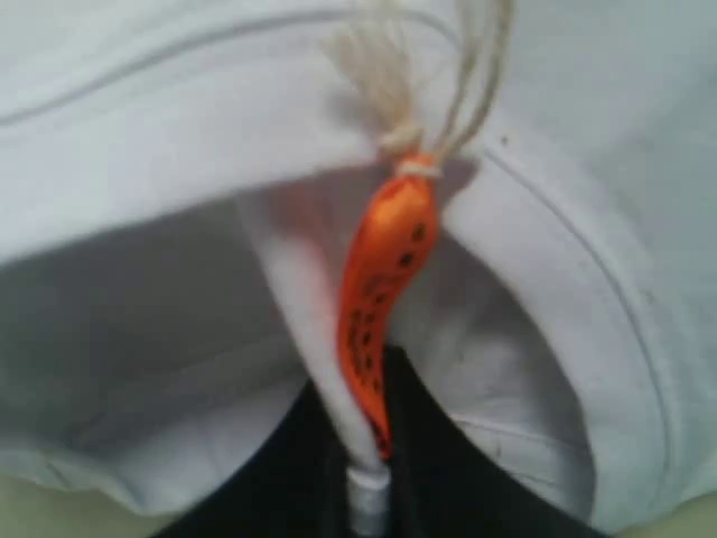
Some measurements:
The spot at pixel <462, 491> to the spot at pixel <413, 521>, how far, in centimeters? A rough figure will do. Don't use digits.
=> one centimetre
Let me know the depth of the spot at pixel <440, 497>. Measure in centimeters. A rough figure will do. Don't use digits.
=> seven centimetres
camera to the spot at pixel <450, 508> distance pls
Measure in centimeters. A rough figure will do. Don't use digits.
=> six centimetres
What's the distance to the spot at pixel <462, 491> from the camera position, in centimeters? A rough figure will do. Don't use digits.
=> seven centimetres
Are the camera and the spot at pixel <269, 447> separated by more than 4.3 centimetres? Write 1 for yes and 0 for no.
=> 1
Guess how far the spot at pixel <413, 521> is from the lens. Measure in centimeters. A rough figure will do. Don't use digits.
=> six centimetres
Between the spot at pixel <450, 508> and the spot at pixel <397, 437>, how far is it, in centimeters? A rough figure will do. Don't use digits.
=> two centimetres
